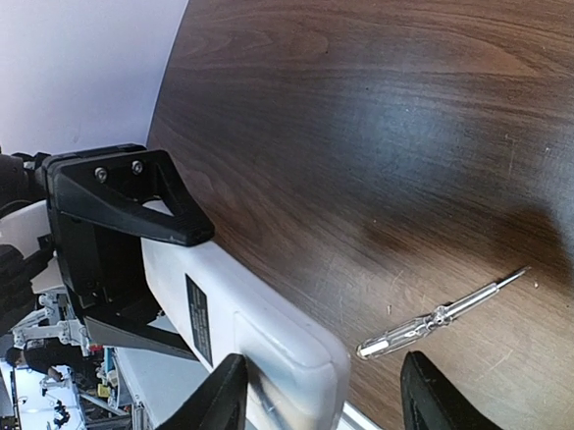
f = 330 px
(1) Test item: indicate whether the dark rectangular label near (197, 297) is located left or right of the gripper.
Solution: Left.
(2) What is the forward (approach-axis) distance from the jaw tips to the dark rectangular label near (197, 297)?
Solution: Roughly 2.0 centimetres.
